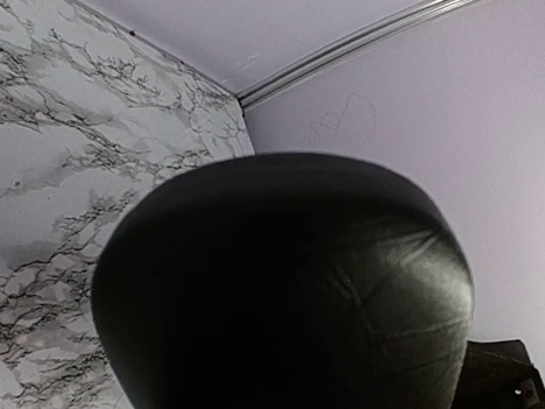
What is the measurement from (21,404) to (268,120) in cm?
75.4

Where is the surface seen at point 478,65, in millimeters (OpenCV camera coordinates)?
(406, -285, 683)

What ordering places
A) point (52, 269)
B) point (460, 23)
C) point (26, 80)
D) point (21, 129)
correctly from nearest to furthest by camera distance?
point (52, 269), point (21, 129), point (26, 80), point (460, 23)

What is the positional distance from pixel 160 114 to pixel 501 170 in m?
0.596

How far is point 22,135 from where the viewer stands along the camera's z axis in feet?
1.020

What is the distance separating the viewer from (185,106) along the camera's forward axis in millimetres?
611

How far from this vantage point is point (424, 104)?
725mm

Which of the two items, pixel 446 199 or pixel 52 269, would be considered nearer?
pixel 52 269

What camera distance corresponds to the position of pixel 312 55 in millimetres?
807

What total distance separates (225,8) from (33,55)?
1.154ft

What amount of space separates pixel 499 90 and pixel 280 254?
31.01 inches

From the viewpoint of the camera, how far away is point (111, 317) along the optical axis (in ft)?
0.181

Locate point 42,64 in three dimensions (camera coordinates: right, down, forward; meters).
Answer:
(-0.249, -0.153, 0.360)

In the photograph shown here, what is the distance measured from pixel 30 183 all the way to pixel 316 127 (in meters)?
0.617

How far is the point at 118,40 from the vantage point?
0.505 meters

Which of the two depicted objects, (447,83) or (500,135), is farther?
(447,83)

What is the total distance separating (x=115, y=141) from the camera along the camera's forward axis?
42.9cm

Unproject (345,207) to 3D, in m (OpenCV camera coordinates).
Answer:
(0.009, 0.000, 0.048)

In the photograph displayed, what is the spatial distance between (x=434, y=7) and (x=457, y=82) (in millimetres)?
176

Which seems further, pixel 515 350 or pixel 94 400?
pixel 94 400

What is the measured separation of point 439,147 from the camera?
0.704 m

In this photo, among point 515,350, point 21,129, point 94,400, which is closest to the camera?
point 515,350

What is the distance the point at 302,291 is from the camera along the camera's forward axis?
0.051m
